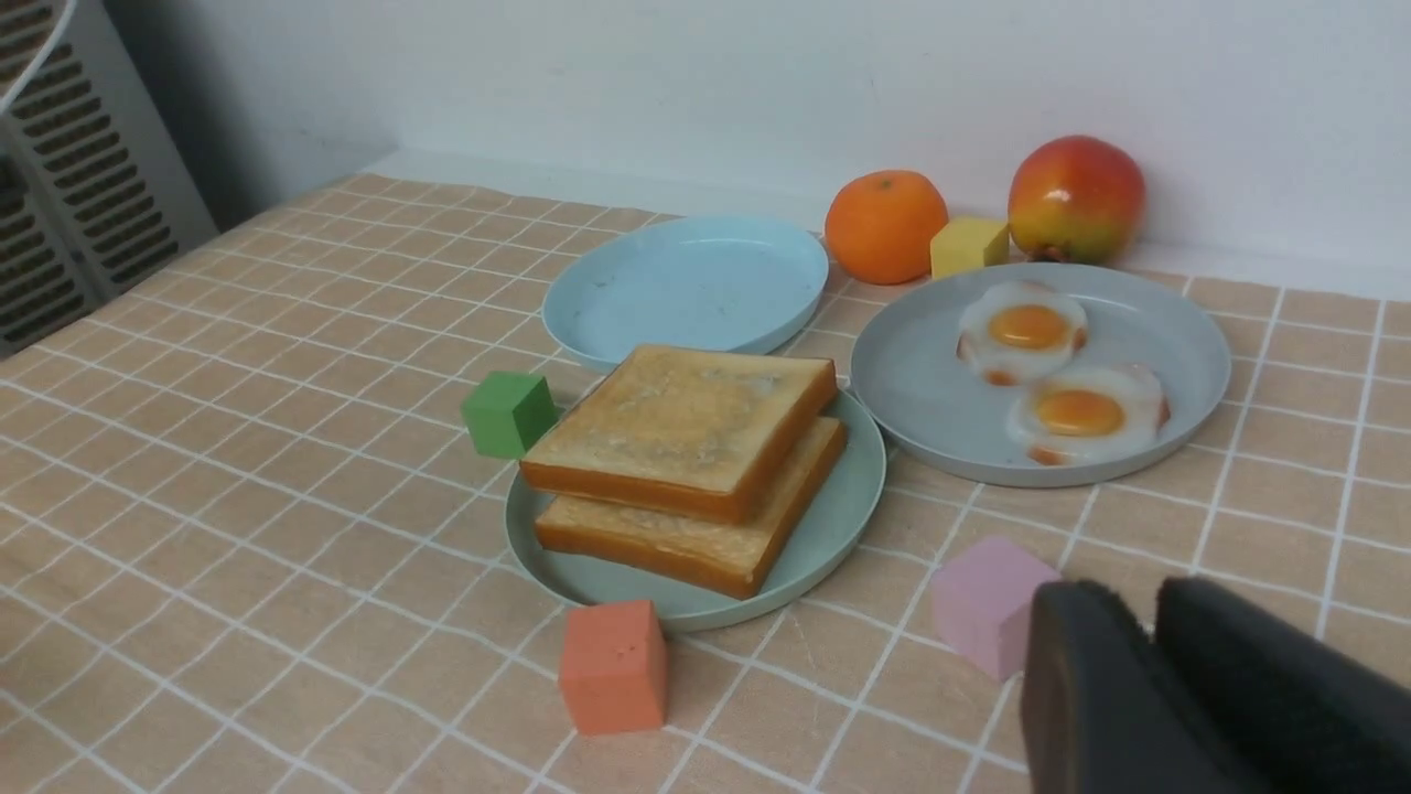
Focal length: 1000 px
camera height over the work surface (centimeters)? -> Roughly 32.3 centimeters
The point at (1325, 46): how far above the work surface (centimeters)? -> Roughly 12.0 centimeters
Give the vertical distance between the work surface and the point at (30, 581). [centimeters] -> Roughly 0.0 centimeters
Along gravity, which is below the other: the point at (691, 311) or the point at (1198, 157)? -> The point at (691, 311)
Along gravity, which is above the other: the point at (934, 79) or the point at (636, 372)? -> The point at (934, 79)
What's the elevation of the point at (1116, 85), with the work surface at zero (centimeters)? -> Roughly 9.6 centimeters
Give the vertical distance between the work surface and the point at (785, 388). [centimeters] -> Roughly 4.6 centimeters
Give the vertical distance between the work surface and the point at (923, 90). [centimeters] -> Roughly 8.8 centimeters
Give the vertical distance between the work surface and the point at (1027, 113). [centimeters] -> Roughly 7.7 centimeters
